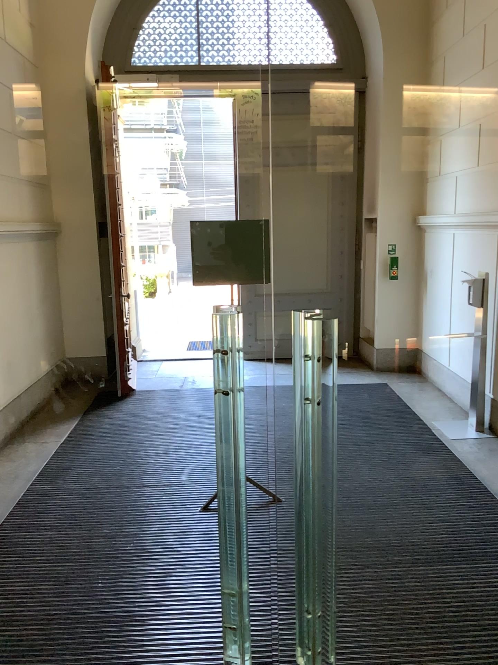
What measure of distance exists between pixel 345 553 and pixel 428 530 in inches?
22.2

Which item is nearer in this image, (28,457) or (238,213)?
(238,213)

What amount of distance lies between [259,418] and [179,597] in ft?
7.88

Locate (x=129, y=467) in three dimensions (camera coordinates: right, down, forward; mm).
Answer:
(-880, 1058, 4102)

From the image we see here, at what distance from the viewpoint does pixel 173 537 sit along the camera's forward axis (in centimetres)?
317

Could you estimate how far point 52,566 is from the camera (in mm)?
2936

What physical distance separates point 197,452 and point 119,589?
1.71 metres

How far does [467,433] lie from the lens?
450 centimetres

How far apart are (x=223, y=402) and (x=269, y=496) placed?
84.1 inches

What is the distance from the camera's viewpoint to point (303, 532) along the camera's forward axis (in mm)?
3186

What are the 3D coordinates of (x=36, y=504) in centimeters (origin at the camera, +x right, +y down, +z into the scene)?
(-137, 116, 357)

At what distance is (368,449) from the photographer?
4.30 meters

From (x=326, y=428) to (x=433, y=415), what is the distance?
3.88 m

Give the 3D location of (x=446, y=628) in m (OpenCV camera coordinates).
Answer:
(0.88, 1.34, 2.44)

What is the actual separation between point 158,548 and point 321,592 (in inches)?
37.4

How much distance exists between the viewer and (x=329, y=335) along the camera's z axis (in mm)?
1447

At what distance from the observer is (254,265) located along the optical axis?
3475 mm

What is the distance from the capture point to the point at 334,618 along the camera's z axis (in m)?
2.51

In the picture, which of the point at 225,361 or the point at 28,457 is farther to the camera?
the point at 28,457

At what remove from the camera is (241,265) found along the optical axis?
348cm
